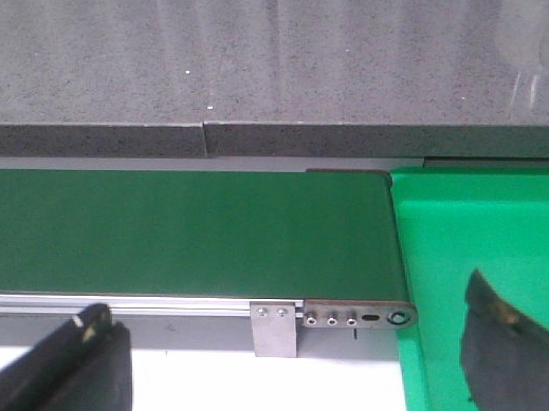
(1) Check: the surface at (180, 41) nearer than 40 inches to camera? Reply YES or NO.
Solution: YES
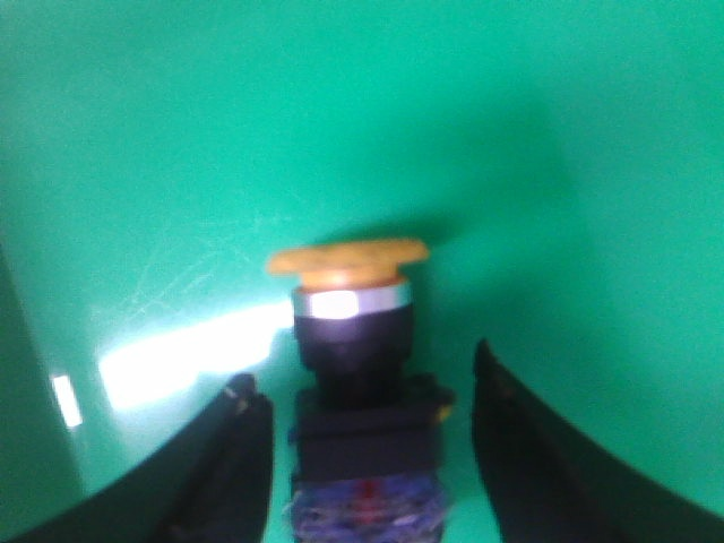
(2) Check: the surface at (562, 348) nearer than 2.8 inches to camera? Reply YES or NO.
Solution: NO
